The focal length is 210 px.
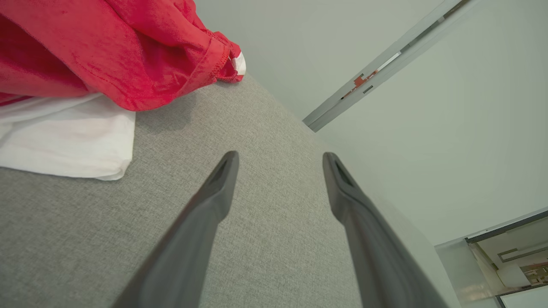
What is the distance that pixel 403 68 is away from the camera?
2.072 feet

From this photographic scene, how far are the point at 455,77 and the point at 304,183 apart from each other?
0.657m

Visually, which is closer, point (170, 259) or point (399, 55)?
point (170, 259)

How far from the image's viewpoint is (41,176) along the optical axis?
12.7cm

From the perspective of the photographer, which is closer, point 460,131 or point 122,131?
point 122,131

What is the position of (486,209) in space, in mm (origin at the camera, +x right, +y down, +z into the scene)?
(955, 286, 879)

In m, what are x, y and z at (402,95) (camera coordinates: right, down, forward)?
(0.425, -0.168, 0.676)

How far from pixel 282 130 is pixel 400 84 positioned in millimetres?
522

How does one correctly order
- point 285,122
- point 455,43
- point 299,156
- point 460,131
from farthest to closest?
point 460,131
point 455,43
point 285,122
point 299,156

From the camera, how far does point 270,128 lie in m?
0.332

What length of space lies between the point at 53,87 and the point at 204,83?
0.099 meters

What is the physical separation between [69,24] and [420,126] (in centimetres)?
88.7

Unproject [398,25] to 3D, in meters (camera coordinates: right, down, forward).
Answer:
(0.351, -0.338, 0.567)

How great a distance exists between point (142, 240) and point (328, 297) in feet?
0.653

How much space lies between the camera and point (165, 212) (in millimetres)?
164

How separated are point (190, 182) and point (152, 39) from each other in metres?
0.133

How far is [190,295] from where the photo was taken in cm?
5.9

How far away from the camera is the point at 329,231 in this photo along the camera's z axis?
283mm

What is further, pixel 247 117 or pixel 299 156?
pixel 299 156

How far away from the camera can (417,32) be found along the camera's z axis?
0.570 m

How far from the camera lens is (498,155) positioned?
73.1 centimetres

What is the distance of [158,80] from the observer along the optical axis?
0.184 m

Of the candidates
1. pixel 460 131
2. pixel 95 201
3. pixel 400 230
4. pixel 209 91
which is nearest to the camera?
pixel 95 201
